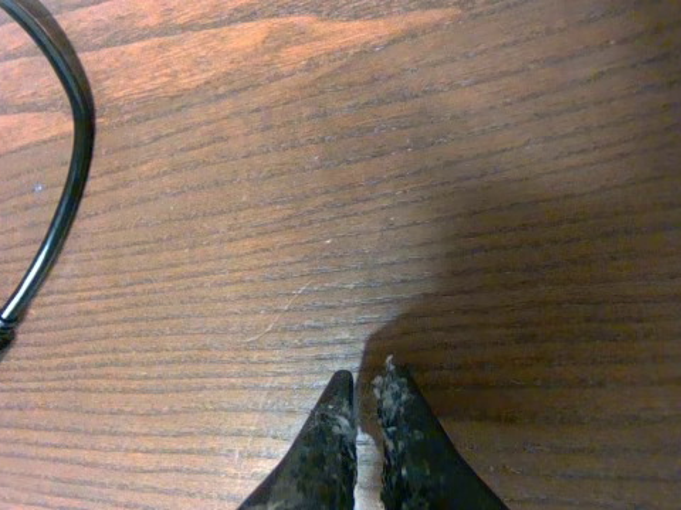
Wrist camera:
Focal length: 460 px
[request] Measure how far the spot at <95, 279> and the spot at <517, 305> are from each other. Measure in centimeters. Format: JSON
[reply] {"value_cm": 11.4}
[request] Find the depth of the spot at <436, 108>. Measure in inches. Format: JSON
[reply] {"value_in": 3.8}
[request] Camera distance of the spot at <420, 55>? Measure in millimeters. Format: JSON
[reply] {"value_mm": 98}
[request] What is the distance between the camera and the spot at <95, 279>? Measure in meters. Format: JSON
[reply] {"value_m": 0.134}
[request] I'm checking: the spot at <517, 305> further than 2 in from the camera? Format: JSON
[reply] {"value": true}
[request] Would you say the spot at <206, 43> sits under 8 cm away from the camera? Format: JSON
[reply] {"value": false}
